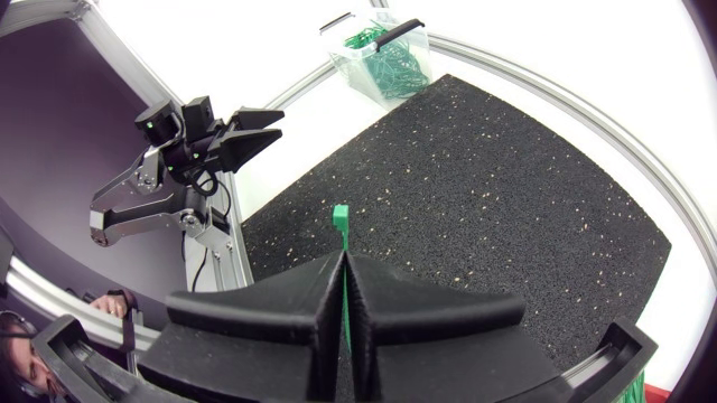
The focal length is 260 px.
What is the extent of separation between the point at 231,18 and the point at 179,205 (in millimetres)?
553

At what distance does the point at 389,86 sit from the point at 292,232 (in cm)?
34.9

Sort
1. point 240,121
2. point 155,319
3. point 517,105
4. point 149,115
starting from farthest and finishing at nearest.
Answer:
point 155,319 > point 517,105 > point 240,121 > point 149,115

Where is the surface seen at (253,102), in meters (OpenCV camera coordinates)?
(-0.306, -0.281, 0.755)

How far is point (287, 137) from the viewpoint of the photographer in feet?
2.18

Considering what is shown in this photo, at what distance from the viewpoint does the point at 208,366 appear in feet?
0.09

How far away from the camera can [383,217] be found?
39.3 cm

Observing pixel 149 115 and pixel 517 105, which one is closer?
pixel 149 115

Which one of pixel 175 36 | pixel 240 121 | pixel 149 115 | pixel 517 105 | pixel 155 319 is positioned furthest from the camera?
pixel 155 319

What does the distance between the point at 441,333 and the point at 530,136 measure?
1.461ft

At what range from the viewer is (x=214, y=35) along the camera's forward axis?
566 millimetres

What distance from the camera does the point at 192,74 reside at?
60.3 centimetres

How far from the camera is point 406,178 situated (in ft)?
1.36

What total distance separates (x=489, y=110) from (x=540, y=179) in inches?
6.96

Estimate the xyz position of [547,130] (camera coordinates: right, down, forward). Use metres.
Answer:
(0.348, -0.102, 0.337)

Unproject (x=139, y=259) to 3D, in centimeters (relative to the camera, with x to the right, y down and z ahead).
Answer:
(-129.1, 43.6, 113.9)

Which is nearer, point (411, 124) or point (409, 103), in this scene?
point (411, 124)

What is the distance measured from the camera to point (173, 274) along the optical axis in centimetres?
133.6

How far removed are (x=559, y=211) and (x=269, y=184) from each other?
580 millimetres

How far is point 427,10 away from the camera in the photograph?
22.50 inches

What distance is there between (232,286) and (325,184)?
0.27m

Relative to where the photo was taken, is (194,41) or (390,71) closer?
(390,71)

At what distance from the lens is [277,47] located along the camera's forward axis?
2.220 ft
